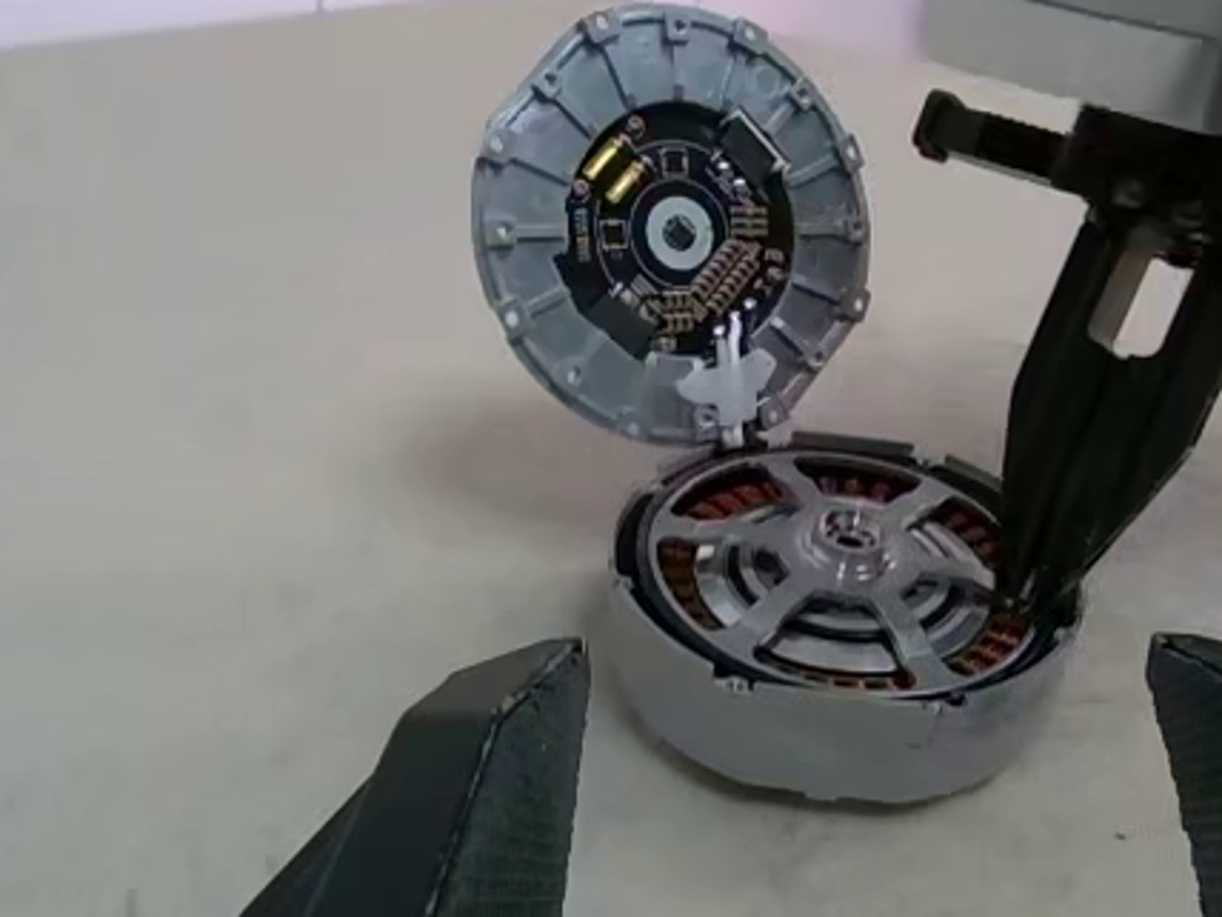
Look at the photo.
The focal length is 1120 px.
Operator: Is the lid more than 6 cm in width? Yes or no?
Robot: yes
